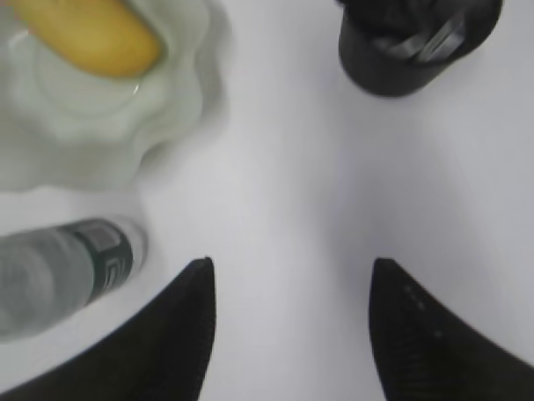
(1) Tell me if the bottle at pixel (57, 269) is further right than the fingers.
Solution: no
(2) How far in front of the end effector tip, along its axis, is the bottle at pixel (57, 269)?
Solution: 9.9 cm
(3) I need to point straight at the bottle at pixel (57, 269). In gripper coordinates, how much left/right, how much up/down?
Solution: left: 12.3 cm, down: 5.5 cm
